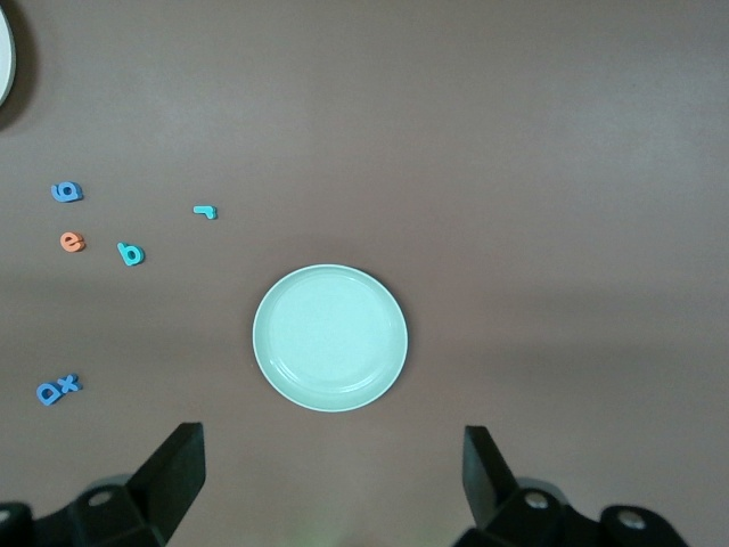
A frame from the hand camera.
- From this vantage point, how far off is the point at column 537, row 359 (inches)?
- It's about 22.7 inches away.
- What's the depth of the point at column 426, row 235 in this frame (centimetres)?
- 55.3 centimetres, roughly.
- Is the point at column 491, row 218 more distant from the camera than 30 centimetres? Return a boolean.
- true
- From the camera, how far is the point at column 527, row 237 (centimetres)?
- I'd say 54.8 centimetres.
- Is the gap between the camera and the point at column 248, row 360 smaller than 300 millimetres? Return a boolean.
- false
